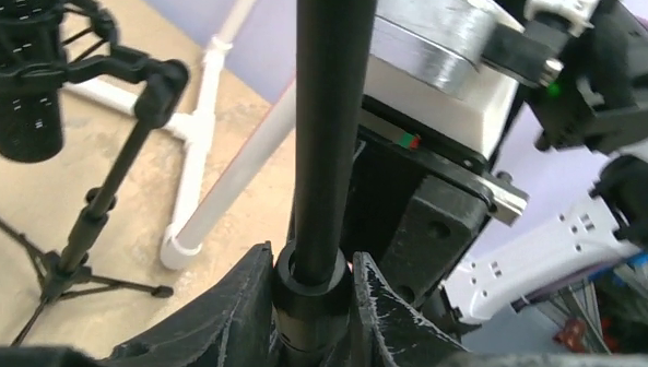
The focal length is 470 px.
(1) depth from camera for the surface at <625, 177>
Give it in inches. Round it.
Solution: around 17 in
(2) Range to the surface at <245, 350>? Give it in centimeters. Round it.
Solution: around 9 cm
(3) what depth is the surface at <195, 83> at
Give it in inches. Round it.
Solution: around 29 in
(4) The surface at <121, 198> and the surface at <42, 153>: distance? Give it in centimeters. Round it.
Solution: around 26 cm
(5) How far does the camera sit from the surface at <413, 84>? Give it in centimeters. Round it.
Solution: around 15 cm
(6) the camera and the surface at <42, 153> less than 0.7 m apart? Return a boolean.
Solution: true
